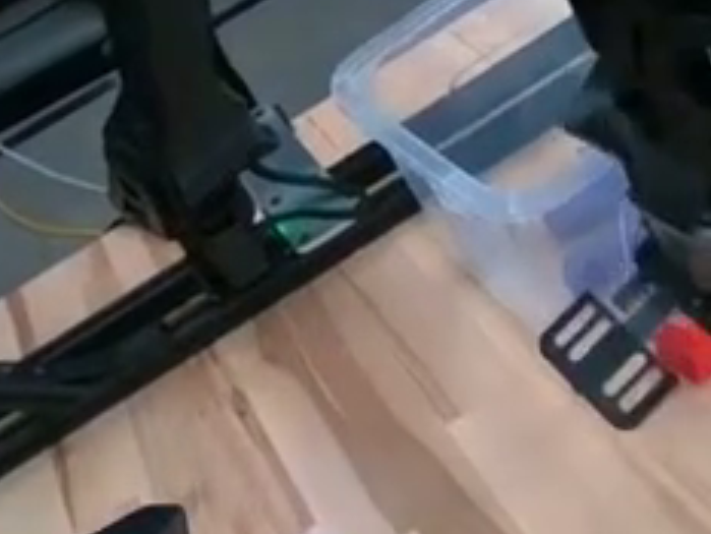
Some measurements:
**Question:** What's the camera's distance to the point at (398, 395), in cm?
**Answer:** 58 centimetres

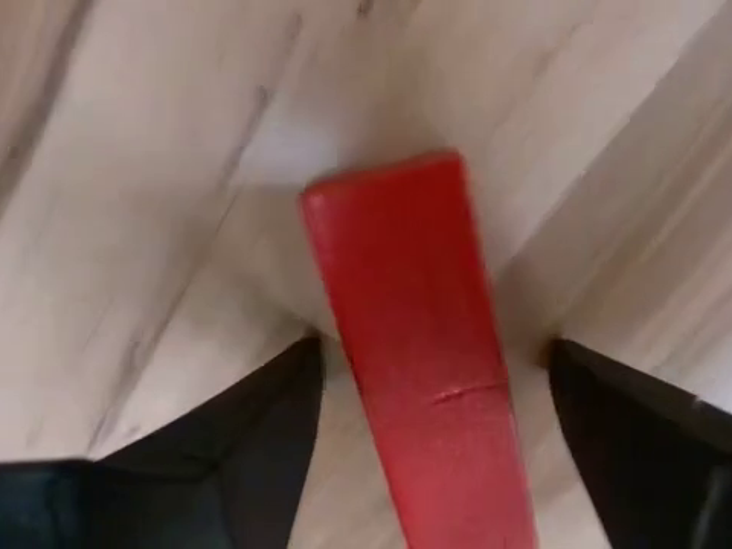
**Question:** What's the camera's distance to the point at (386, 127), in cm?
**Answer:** 10 centimetres

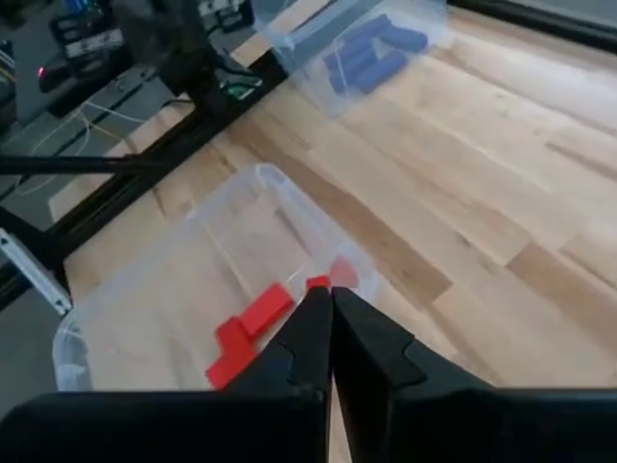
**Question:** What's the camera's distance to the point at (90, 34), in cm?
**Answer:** 36 centimetres

